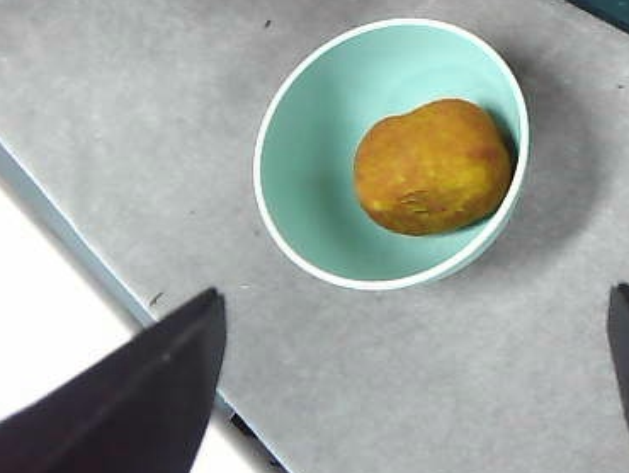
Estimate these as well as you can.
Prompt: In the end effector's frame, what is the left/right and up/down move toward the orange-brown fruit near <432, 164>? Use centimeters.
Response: 0.7 cm right; 5.7 cm down

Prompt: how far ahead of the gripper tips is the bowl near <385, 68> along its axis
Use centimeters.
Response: 24.6 cm

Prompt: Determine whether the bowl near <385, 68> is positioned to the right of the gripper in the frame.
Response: no

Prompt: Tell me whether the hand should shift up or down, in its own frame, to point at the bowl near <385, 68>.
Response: down

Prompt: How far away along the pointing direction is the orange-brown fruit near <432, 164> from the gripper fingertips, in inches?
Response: 7.3 in

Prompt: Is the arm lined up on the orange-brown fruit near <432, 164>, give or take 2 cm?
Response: no

